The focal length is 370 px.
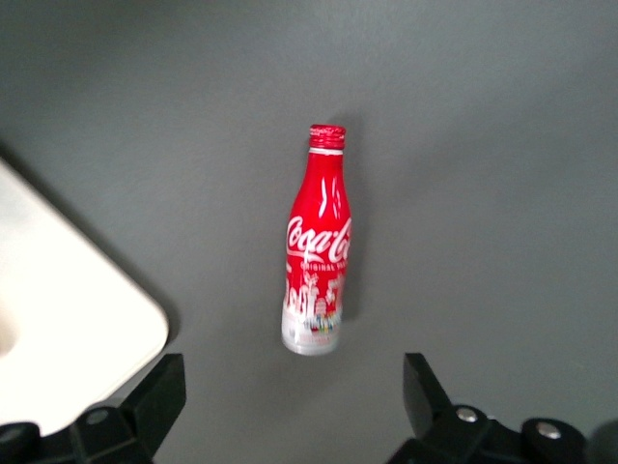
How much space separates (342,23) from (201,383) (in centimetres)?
35.0

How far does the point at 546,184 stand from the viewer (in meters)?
0.316

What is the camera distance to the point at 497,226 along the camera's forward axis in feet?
1.070

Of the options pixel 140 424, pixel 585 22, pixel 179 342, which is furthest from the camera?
pixel 179 342

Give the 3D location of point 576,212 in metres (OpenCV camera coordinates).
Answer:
(0.230, -0.018, 0.322)

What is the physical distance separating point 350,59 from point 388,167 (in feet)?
0.303

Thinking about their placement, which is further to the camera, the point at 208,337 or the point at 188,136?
the point at 208,337

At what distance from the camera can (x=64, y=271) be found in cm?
33.8

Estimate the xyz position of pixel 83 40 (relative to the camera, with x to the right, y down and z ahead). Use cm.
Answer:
(-18.4, -15.4, 29.4)

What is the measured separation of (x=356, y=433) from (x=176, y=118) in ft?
1.143

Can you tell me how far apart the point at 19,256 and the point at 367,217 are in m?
0.317

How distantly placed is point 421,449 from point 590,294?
353 millimetres

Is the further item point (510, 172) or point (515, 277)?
point (515, 277)

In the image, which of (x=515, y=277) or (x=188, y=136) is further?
(x=515, y=277)

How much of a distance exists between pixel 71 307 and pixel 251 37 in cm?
29.3

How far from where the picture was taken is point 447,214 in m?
0.325

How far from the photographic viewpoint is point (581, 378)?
0.361m

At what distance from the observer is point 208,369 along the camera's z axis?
0.364 meters

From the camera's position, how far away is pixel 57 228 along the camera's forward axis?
0.329 metres

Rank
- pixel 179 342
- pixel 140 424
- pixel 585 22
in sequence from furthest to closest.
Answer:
pixel 179 342 > pixel 585 22 > pixel 140 424

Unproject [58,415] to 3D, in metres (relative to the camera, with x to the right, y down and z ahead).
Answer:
(-0.260, 0.186, 0.375)

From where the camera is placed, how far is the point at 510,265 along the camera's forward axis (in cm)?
33.4

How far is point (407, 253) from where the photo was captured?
0.335m
